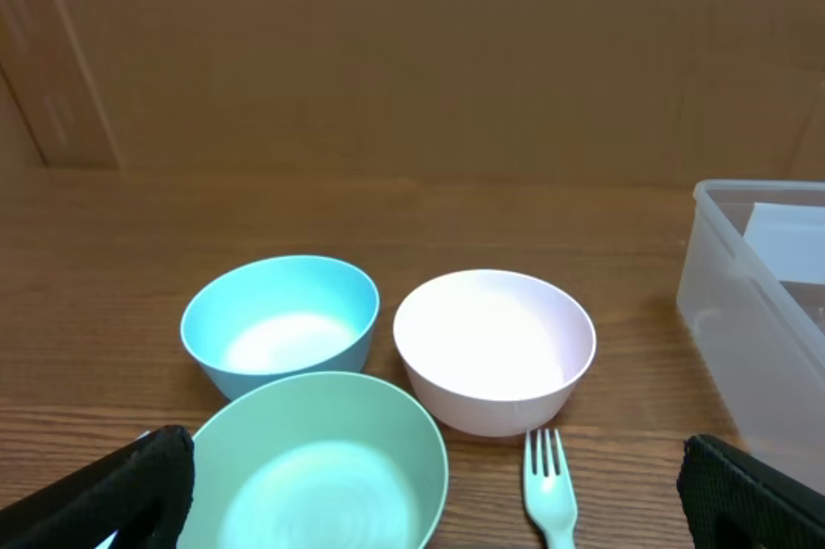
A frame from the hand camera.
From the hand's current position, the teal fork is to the right.
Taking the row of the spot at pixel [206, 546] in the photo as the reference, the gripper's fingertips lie above it.
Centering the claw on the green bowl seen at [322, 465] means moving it 6cm to the left and 13cm down.
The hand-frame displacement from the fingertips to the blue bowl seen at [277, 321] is 12cm to the left, 12cm down and 24cm forward.
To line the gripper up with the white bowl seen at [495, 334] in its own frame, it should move 4cm to the right and 12cm down.
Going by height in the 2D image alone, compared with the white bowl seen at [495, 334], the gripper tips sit lower.
